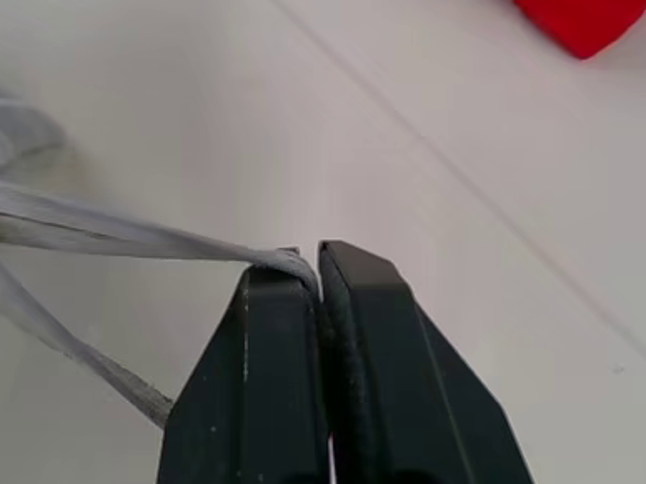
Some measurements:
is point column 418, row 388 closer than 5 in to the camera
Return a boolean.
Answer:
True
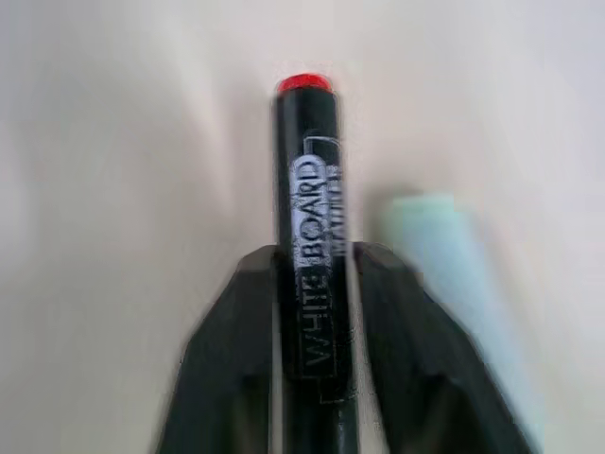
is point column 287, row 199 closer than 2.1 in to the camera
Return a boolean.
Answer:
False
